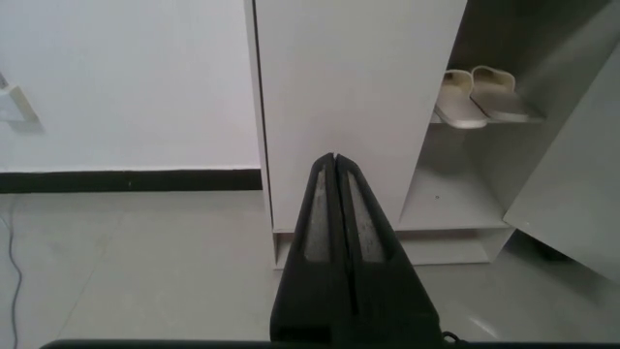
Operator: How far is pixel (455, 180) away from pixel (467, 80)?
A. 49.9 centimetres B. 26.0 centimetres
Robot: B
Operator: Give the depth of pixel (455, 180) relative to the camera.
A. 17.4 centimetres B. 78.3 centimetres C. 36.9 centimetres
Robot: B
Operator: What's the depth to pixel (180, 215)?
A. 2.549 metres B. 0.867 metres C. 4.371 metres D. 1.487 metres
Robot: B
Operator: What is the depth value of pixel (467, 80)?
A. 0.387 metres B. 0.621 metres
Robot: B
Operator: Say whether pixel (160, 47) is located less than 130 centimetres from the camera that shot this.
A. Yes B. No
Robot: A
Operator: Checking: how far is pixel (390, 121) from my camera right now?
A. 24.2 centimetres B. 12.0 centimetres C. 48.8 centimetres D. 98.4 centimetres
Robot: C
